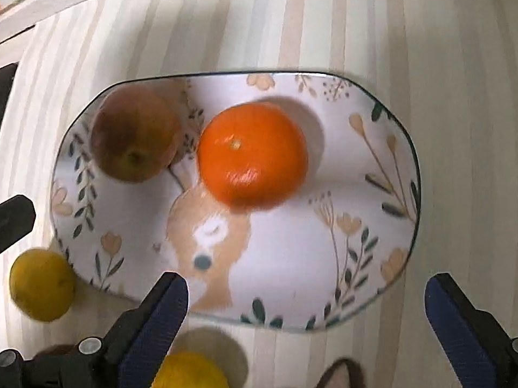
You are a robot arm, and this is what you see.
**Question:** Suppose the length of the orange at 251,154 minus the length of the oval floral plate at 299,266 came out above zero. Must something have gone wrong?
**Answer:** yes

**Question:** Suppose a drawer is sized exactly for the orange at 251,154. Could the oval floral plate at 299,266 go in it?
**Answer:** no

